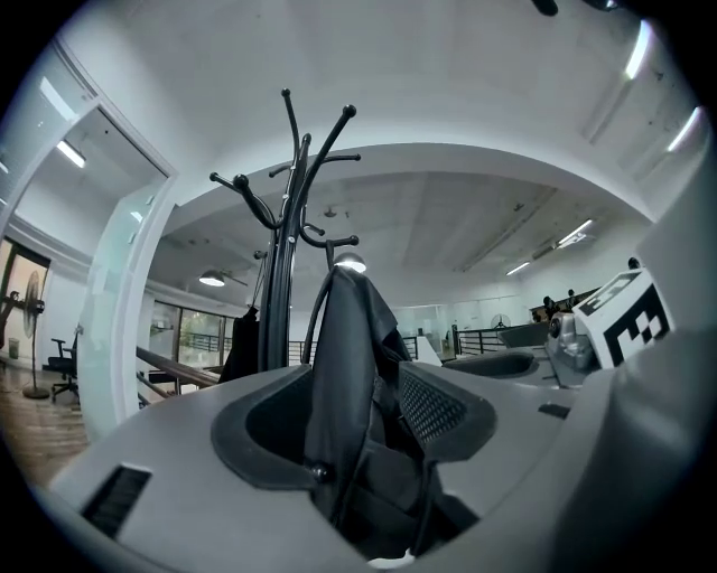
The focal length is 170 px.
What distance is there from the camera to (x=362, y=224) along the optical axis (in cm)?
326.2

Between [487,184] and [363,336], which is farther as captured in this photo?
[487,184]

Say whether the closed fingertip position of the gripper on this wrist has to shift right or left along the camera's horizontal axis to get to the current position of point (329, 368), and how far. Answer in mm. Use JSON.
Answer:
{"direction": "left", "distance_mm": 36}

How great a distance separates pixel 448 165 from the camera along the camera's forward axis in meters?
0.836

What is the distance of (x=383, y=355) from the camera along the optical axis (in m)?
0.176

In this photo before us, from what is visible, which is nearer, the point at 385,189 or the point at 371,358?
the point at 371,358

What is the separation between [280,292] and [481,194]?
3742mm

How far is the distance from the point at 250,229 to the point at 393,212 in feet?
8.849

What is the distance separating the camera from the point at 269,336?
0.729 feet

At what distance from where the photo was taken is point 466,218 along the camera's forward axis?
3152mm

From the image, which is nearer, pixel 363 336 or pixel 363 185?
pixel 363 336

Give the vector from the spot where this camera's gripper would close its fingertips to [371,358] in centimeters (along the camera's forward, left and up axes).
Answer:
(5.6, -0.8, -2.5)

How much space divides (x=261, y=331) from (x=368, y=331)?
0.519 ft

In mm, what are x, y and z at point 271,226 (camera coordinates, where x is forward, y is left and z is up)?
(245, 134, 90)

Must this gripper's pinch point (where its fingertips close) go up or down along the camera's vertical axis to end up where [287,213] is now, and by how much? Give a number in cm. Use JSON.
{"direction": "up", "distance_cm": 17.9}

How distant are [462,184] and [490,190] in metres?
0.643

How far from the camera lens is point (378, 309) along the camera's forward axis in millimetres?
212

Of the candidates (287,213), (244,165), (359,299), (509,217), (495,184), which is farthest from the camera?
(509,217)

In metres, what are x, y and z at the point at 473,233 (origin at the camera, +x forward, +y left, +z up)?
(3.579, -2.876, 1.232)

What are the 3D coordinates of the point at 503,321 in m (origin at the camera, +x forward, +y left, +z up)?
(4.728, -5.145, -1.344)

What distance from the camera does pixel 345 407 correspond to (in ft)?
0.447

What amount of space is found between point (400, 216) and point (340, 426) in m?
3.455

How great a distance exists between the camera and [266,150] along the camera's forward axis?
90.6cm

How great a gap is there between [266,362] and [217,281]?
11.830 ft

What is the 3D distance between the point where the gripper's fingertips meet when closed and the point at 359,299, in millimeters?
112

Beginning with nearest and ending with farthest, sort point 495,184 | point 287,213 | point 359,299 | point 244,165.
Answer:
point 359,299
point 287,213
point 244,165
point 495,184

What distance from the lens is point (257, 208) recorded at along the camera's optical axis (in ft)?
0.667
